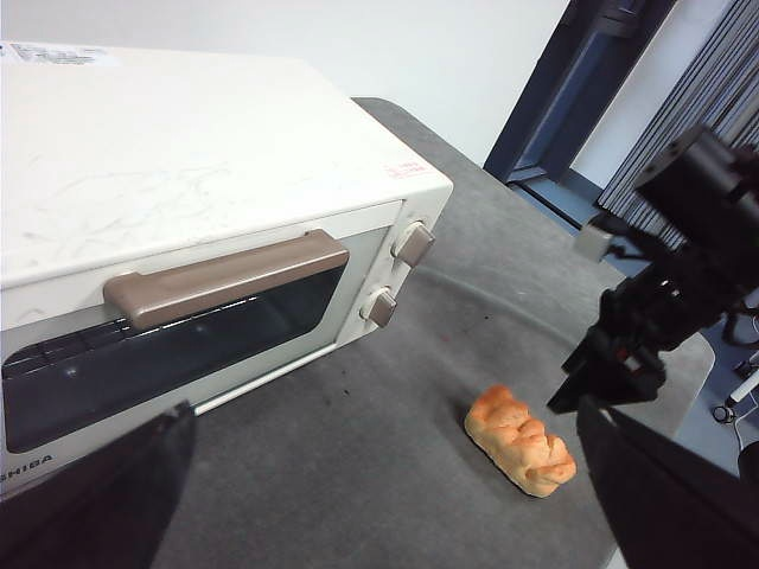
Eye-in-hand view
Q1. If someone who confuses left with right were asked to point at the object on the left here, which would they point at, the handle seen at (154,299) or the bread seen at (536,461)?
[A] the bread
[B] the handle
A1. A

Q2. With zero at the image's left edge, would a horizontal ruler reading at the handle seen at (154,299) exceed one at the bread seen at (536,461)?
[A] yes
[B] no
A2. B

